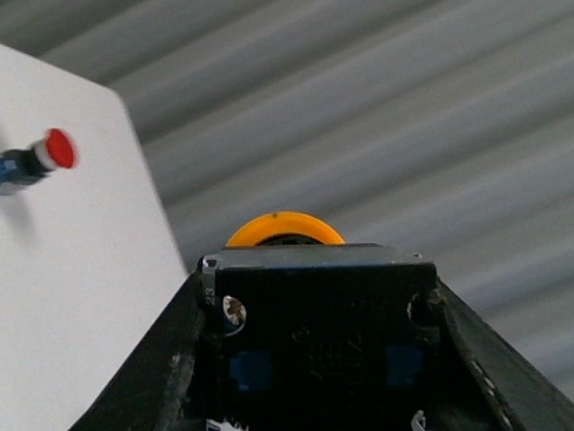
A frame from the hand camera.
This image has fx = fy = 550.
Depth reading at the yellow button at (253,231) in inches? No need to be exact. Reply in plain English.
=> 5 inches from the camera.
Give me the depth of the spot at (115,379). Report lengths in inches. No need to be exact. Reply in plain English.
=> Roughly 3 inches from the viewpoint.
Depth-wise, the spot at (178,404) or the spot at (483,86): which comes first? Reply in plain English.
=> The spot at (178,404).
Find the distance between the spot at (221,142) and the camera. Report lengths in inches. No need to be exact. Reply in plain English.
=> Estimated at 39 inches.
Is the spot at (163,137) less than 19 inches away from where the picture was taken? (Y/N)
=> N
The spot at (115,379) to the yellow button at (253,231), how far in inches? No need to be exact. Reply in plain English.
=> That's roughly 2 inches.
Is the spot at (160,101) more distant from the camera than 20 inches? (Y/N)
=> Y
